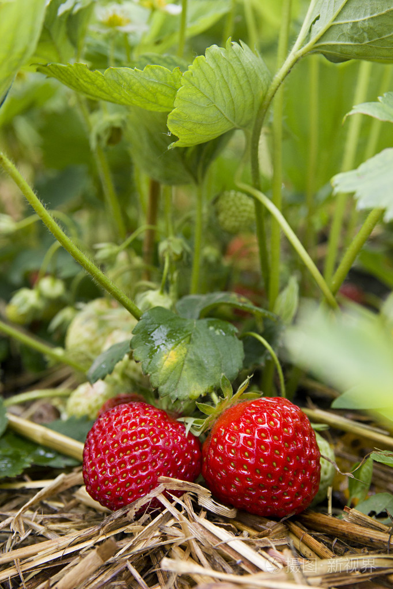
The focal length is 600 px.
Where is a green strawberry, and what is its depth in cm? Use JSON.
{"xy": [324, 469], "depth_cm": 19.2}
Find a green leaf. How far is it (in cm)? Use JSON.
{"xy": [121, 83], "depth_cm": 17.4}
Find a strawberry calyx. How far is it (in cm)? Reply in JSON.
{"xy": [218, 406], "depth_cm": 18.3}
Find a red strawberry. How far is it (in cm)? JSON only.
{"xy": [262, 458], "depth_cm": 16.9}
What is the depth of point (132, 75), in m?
0.171
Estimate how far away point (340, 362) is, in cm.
9.9
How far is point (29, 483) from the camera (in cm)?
21.4
